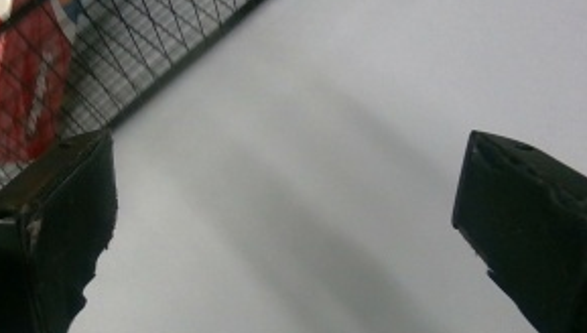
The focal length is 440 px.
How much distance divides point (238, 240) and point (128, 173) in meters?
0.071

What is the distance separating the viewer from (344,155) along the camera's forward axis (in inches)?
9.39

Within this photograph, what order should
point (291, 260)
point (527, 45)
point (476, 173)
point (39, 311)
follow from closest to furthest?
point (39, 311)
point (476, 173)
point (291, 260)
point (527, 45)

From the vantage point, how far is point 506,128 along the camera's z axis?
24.5 cm

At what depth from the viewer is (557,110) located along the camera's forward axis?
0.249 metres

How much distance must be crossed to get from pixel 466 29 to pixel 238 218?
0.172 metres

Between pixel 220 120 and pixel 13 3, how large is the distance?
116 millimetres

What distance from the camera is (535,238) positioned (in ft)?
0.262

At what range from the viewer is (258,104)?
0.248 m

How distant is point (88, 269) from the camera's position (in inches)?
3.17

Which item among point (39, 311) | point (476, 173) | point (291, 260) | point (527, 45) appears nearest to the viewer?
point (39, 311)

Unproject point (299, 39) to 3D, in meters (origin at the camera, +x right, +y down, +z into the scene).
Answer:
(0.003, -0.077, 0.264)

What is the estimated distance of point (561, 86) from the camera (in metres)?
0.254

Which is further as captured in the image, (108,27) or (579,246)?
(108,27)

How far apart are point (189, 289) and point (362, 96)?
0.138 metres

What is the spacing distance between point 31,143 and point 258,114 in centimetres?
11.9

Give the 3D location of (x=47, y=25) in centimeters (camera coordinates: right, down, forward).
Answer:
(-11.5, -6.6, 19.0)

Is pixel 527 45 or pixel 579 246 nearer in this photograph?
pixel 579 246

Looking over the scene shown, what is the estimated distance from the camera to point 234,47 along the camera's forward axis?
0.261m

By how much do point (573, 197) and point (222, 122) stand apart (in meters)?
0.192

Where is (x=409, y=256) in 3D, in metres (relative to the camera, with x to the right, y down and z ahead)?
(0.054, 0.043, 0.221)

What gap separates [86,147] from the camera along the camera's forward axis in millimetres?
82

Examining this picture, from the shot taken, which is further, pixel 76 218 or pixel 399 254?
pixel 399 254
